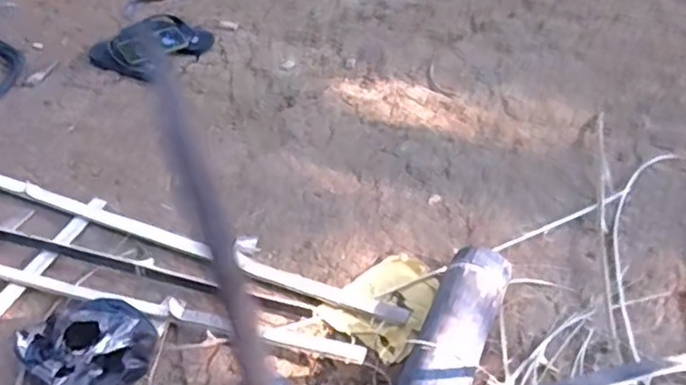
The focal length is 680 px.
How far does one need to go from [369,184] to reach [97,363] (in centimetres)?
62.0

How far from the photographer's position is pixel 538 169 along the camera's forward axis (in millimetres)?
1364

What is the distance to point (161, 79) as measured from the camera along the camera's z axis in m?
1.580

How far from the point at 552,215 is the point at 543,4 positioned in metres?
0.928

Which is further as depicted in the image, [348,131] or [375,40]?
[375,40]

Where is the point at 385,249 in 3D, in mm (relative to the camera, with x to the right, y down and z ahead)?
(72, 100, 1183)

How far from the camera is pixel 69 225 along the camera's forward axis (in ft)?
3.926

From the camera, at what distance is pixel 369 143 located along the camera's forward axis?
1429 mm

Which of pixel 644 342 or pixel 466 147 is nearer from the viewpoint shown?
pixel 644 342

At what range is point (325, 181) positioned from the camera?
4.344 feet

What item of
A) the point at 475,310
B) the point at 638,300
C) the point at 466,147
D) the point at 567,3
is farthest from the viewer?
the point at 567,3

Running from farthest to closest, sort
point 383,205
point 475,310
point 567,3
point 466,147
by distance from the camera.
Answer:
point 567,3 > point 466,147 > point 383,205 > point 475,310

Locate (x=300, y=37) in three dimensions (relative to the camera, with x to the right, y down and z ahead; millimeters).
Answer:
(-116, -404, 1787)

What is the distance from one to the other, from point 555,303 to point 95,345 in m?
0.712

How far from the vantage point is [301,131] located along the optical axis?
1.460m

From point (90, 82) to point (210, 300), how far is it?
76.2cm

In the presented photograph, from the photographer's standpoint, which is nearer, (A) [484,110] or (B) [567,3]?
(A) [484,110]

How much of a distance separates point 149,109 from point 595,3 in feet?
4.156

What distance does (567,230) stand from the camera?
123.9cm

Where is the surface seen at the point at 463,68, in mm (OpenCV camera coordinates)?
(287, -298, 1680)

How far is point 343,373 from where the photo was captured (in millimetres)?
988

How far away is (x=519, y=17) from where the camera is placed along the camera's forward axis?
6.237 ft

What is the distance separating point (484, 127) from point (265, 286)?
0.649 m
